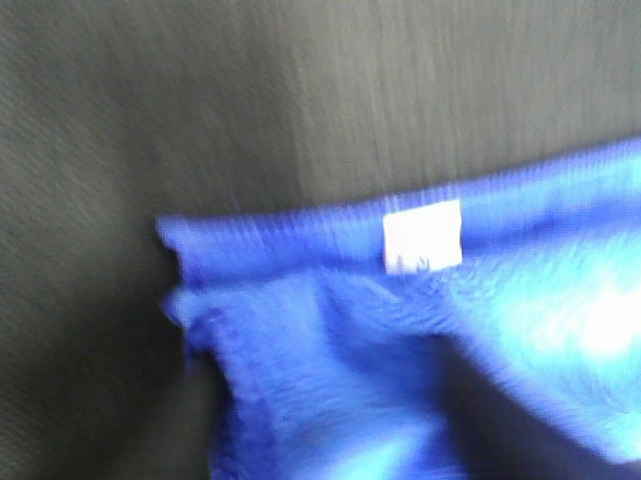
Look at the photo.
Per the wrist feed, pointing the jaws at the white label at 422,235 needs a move up.
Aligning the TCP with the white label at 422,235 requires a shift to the right.
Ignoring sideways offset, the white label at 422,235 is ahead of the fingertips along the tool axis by 37 mm.
